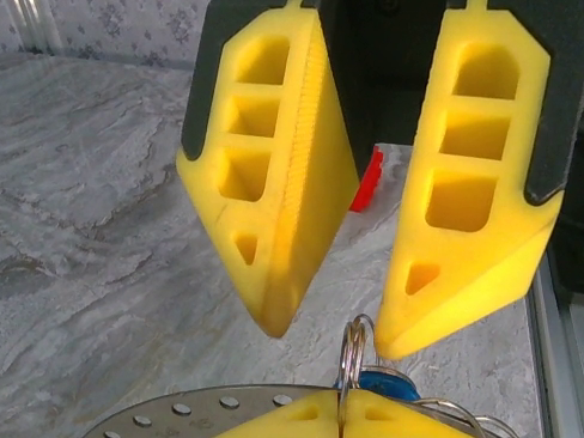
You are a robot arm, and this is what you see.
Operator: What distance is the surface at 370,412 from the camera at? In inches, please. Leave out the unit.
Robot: 3.1
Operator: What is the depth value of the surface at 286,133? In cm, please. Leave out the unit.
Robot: 9.1
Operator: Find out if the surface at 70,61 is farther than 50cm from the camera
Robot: Yes
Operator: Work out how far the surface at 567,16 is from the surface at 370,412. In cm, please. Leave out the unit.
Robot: 7.6
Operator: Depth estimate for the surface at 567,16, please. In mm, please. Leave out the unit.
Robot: 77
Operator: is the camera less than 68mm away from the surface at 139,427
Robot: No
